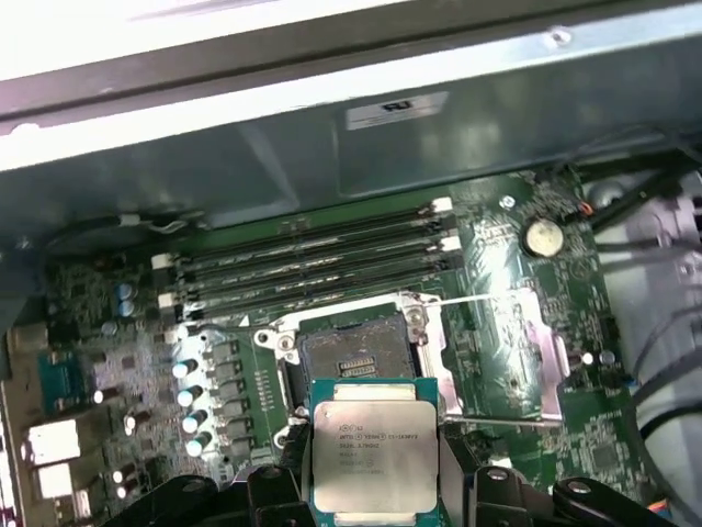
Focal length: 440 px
Between the silver hinged load plate seen at (516, 351) and the point at (199, 446), what's the distance?
a: 59.0 cm
b: 26.4 cm
c: 17.6 cm
d: 39.4 cm
c

How far does the camera sit from the point at (223, 335)?
a: 81.8 cm
b: 152.1 cm
c: 23.6 cm
d: 43.9 cm
c

Please tell me the depth of the cpu seen at (375, 455) as seen from the camera.
a: 14.9 cm
b: 45.1 cm
c: 25.9 cm
a

